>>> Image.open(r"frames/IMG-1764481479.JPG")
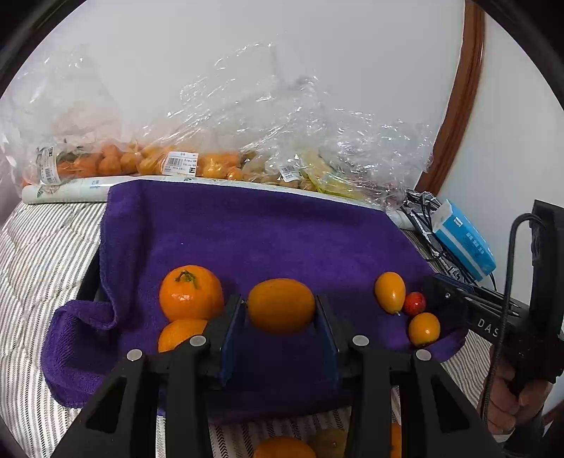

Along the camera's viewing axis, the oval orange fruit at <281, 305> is 10.7 centimetres out.
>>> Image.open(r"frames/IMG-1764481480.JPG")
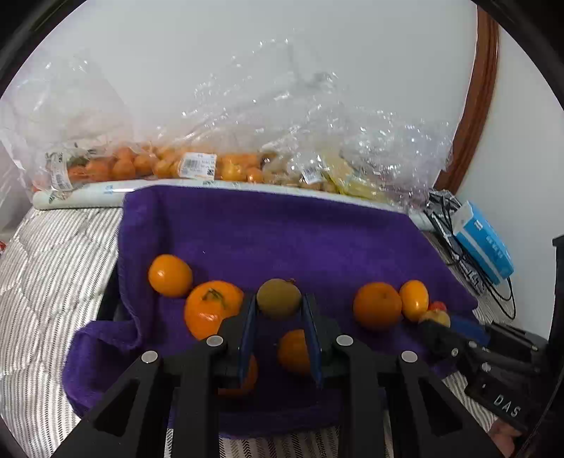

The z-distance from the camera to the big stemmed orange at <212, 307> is 11.7 centimetres.
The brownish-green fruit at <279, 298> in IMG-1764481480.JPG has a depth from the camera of 11.2 centimetres.
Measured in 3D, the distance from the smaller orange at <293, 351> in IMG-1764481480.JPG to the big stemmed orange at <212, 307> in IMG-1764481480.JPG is 5.4 centimetres.
